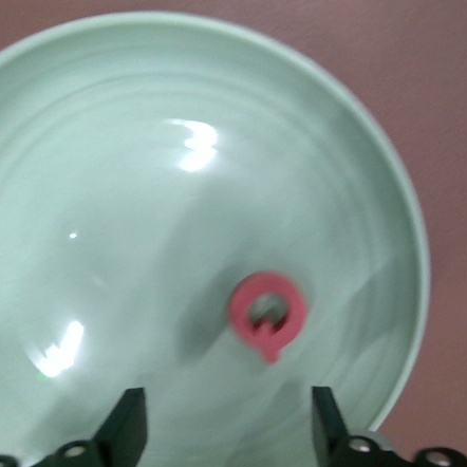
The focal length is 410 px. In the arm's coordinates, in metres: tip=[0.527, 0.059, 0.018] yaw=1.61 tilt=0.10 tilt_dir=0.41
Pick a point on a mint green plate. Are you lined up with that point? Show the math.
Mint green plate: at (131, 163)
Spot straight below the gripper: (228, 379)
Gap right in the image: about -0.036 m
Gap up in the image: about 0.094 m
Image right, in the arm's axes = (cos(yaw), sin(yaw)) = (cos(1.61), sin(1.61)) = (-0.039, 0.999)
Image up, in the arm's axes = (-sin(yaw), cos(yaw)) = (-0.999, -0.039)
Move = gap right * image right + gap up * image up = -0.036 * (-0.039, 0.999) + 0.094 * (-0.999, -0.039) = (-0.093, -0.040) m
Target = tip + move = (0.527, 0.059) + (-0.093, -0.040) = (0.434, 0.019) m
Length of the move = sqrt((-0.093)^2 + (-0.040)^2) = 0.101 m
Lined up (within 0.02 m)? 0.101 >= 0.02, so no
